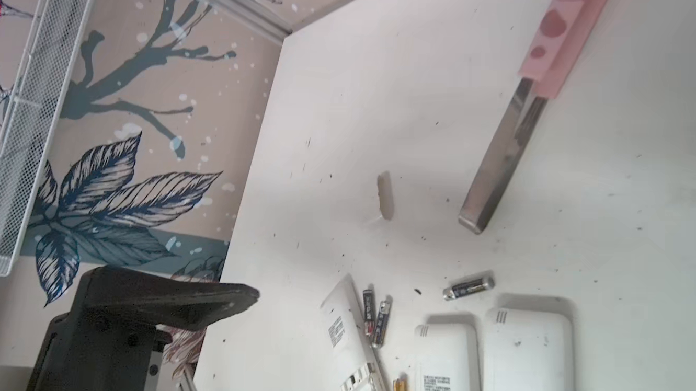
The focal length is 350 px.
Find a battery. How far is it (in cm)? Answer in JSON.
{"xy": [483, 283], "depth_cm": 27.1}
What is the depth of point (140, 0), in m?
0.646
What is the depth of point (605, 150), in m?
0.231
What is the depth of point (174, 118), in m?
0.707
